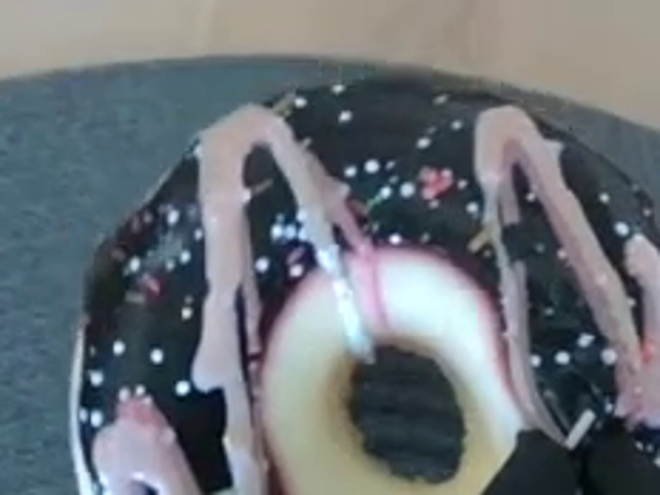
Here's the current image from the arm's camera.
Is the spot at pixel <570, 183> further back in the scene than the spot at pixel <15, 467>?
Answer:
No
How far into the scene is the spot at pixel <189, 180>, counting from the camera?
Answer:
119 millimetres
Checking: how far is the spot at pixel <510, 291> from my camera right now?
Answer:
109 millimetres
